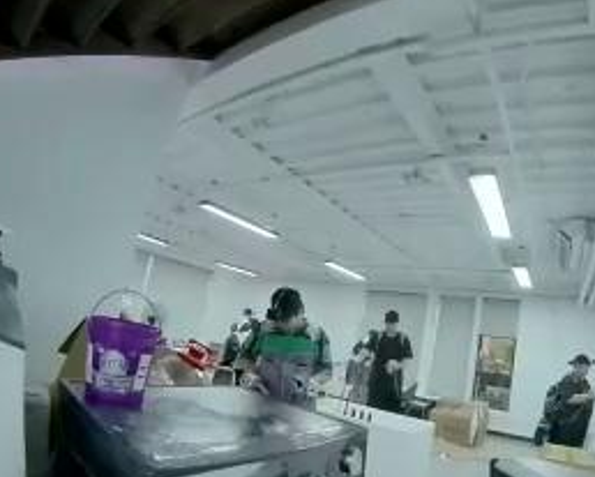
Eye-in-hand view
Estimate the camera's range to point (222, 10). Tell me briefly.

1.54 m or so.

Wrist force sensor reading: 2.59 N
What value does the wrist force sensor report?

The wrist force sensor reports 2.59 N.

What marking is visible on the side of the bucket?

A whitish printed graphic

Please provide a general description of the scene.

The photo shows a bright indoor room with white walls, a white ceiling and long ceiling lights. Several people wearing dark headwear are standing in the room, and some appear to be occupied with items in their hands. A dark-topped surface with a container on it is in the foreground, and a cardboard box is visible farther back.

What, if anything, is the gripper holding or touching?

Nothing visible

